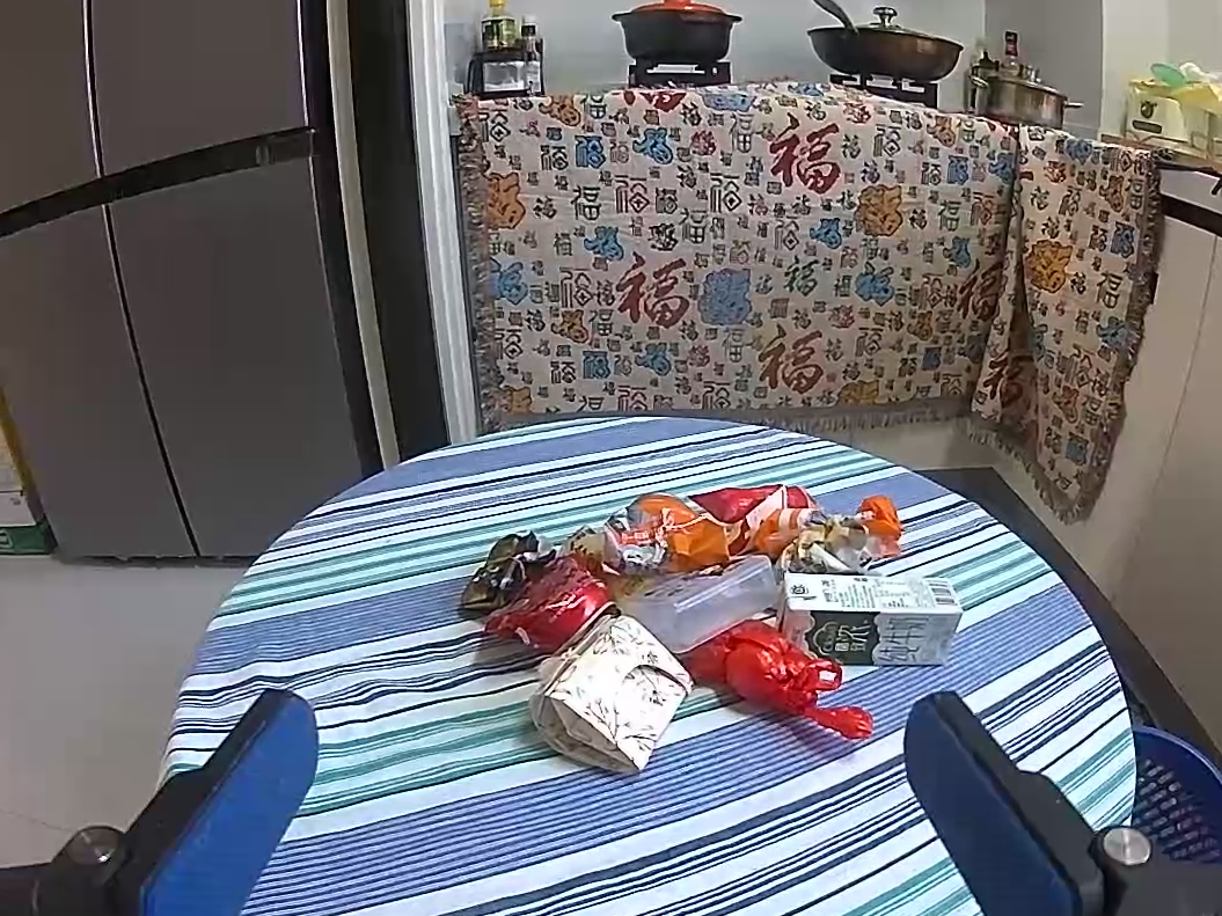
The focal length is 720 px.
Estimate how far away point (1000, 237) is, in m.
1.109
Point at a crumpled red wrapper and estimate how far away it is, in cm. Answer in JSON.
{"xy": [767, 673], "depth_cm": 40.5}
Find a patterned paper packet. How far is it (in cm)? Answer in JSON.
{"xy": [613, 693], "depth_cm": 39.1}
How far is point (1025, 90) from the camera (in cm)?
100.8
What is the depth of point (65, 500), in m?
1.299
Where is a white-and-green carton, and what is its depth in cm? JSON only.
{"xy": [868, 623], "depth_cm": 43.3}
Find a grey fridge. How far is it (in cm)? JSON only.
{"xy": [159, 146], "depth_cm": 95.5}
